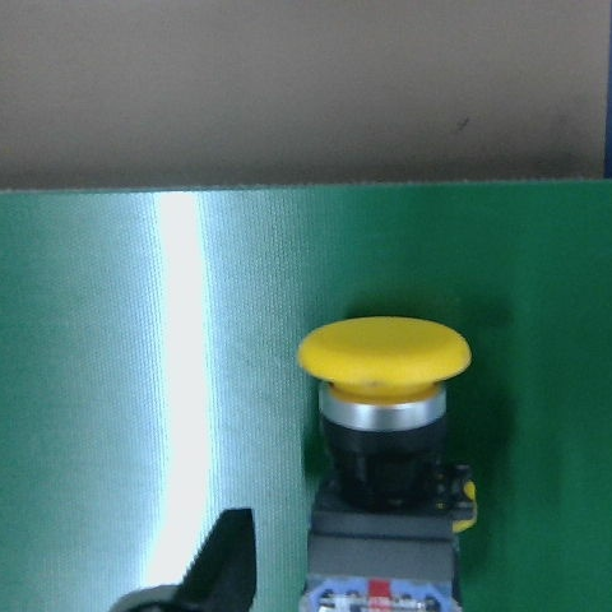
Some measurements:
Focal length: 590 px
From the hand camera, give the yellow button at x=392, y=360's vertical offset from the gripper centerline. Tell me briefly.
Should be 49 millimeters up.
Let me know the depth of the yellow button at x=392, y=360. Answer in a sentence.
The depth is 129 millimeters.
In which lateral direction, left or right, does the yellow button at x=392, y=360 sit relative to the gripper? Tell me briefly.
Left, as far as I can tell.
